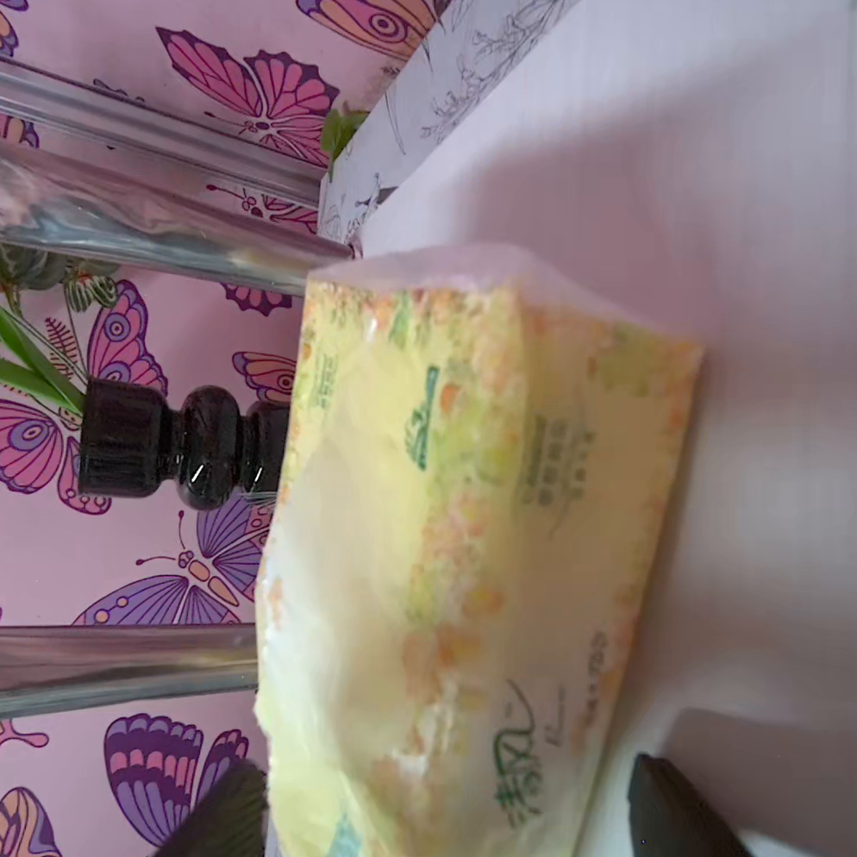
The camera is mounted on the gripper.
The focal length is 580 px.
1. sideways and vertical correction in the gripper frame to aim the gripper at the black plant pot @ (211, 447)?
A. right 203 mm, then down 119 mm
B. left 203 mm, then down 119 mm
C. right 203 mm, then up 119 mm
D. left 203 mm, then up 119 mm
B
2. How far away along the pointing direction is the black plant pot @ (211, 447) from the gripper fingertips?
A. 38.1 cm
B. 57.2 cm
A
